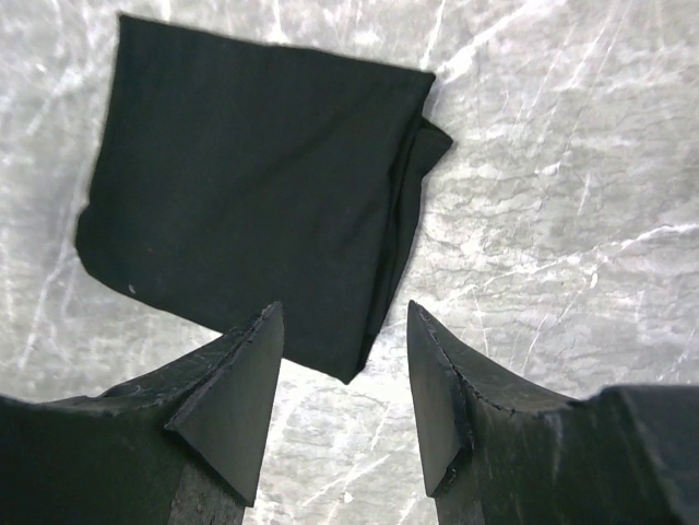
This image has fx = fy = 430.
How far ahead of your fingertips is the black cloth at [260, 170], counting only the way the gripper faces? 19.6 cm.
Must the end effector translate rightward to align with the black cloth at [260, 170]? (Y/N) N
